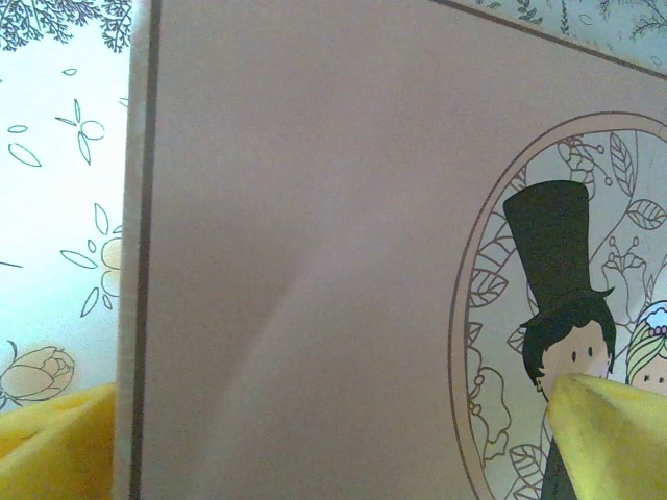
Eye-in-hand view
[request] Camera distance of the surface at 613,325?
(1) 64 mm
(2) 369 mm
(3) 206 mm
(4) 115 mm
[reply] (4) 115 mm
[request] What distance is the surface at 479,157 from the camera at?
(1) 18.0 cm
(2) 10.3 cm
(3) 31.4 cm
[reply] (2) 10.3 cm
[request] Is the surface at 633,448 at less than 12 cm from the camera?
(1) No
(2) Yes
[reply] (2) Yes
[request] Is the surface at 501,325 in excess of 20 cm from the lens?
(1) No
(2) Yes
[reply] (1) No
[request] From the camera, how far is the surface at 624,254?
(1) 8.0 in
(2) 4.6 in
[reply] (2) 4.6 in
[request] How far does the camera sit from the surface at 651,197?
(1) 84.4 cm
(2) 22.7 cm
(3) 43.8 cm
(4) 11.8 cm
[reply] (4) 11.8 cm
